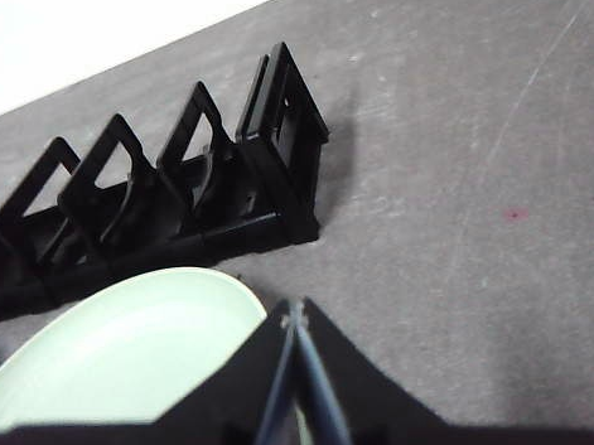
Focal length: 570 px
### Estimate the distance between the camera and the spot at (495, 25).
17.1 in

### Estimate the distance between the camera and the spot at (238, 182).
16.1 in

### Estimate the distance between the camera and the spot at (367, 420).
3.1 in

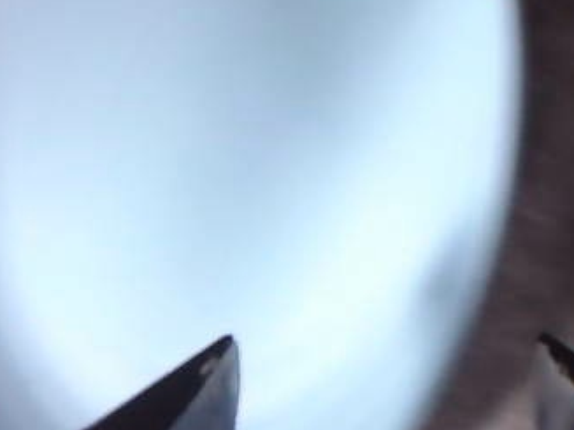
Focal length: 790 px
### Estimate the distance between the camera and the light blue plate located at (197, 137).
7.9 in

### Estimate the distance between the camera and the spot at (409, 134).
6.3 in

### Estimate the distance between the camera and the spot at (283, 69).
7.2 in

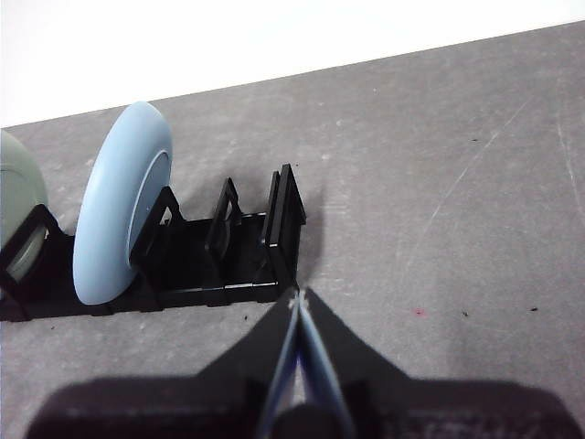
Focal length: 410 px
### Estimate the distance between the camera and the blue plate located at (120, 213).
13.0 in

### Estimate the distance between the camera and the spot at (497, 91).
22.6 in

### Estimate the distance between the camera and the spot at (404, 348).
13.2 in

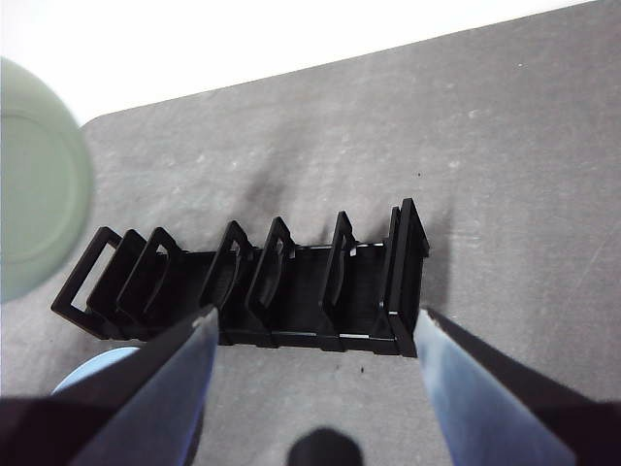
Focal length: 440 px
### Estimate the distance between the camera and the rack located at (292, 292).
18.1 in

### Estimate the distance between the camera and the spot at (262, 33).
29.4 in

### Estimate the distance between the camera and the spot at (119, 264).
20.0 in

